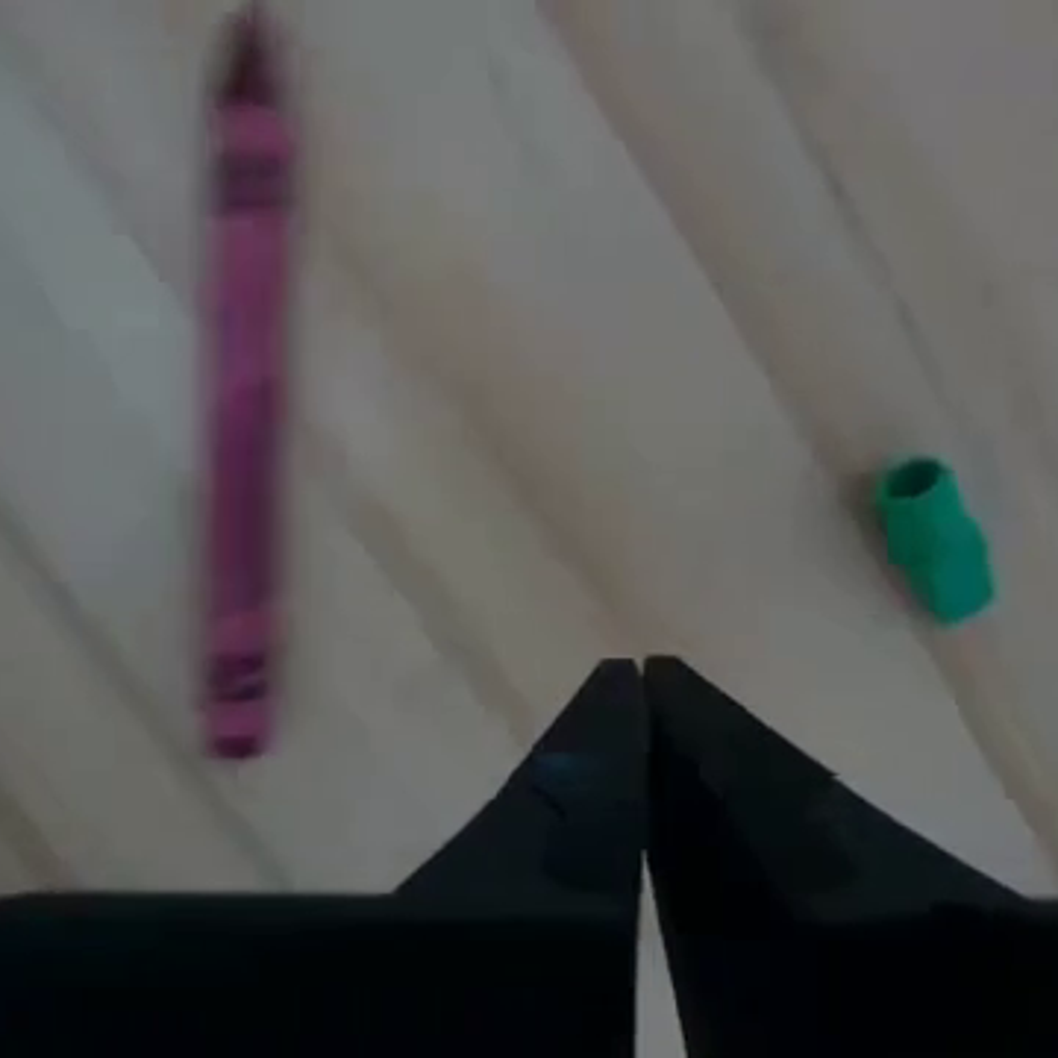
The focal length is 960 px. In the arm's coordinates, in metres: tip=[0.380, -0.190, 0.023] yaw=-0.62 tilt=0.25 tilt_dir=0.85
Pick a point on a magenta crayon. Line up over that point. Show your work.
Magenta crayon: at (251, 201)
Where the gripper would land: (619, 647)
Gap right in the image ≈ -0.048 m
Gap up in the image ≈ 0.059 m
Image right, in the arm's axes = (cos(yaw), sin(yaw)) = (cos(-0.62), sin(-0.62)) = (0.814, -0.581)
Image up, in the arm's axes = (-sin(yaw), cos(yaw)) = (0.581, 0.814)
Move = gap right * image right + gap up * image up = -0.048 * (0.814, -0.581) + 0.059 * (0.581, 0.814) = (-0.005, 0.076) m
New position = tip + move = (0.380, -0.190) + (-0.005, 0.076) = (0.375, -0.114) m
Distance to move = sqrt((-0.005)^2 + 0.076^2) = 0.076 m
Lined up before the move (within 0.02 m)? 0.076 >= 0.02, so no
